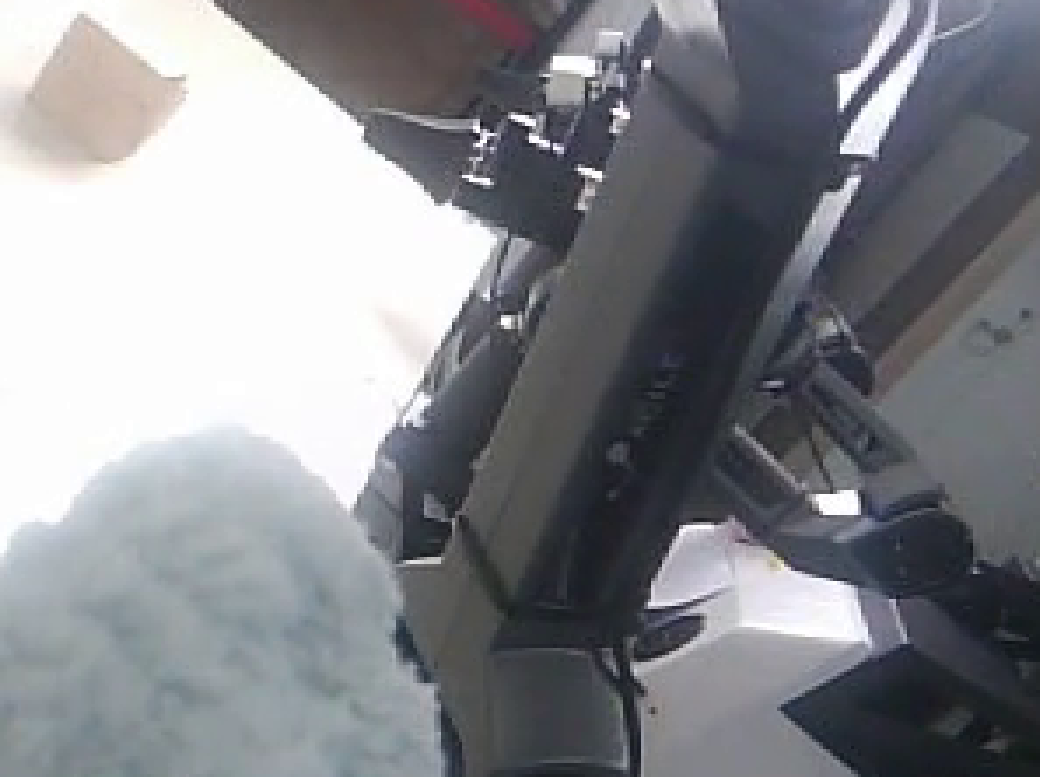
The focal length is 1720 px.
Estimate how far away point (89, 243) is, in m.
1.112
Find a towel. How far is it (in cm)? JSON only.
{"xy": [180, 638], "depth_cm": 12.0}
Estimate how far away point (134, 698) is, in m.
0.118
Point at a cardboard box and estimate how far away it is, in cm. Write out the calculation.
Position in the image: (99, 78)
Endpoints: (45, 60), (157, 132)
Apparent span = √((157 - 45)² + (132 - 60)²) = 133 px
True span ≈ 9.6 cm
Depth = focal length · true span / apparent span = 1720 · 9.6 / 133 = 124.2 cm
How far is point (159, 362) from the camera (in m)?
1.032
